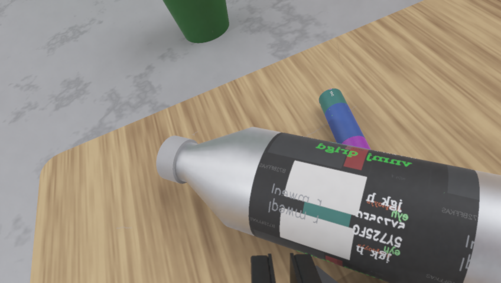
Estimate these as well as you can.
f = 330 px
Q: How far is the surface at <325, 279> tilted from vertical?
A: 90 deg
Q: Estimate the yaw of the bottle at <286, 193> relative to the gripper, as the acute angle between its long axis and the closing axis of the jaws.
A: 25 deg
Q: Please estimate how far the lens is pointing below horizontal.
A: 50 deg
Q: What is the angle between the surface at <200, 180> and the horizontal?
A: 53 deg
